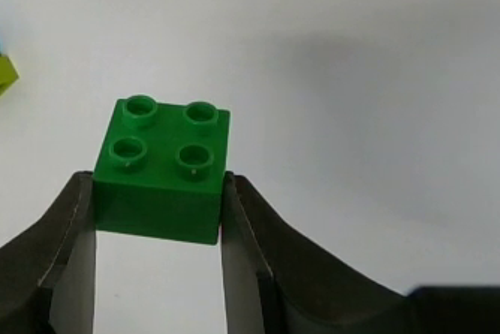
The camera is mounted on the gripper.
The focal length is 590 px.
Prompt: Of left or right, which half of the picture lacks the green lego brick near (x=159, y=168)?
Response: right

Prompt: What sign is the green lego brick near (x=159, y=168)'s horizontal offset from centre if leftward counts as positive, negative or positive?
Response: positive

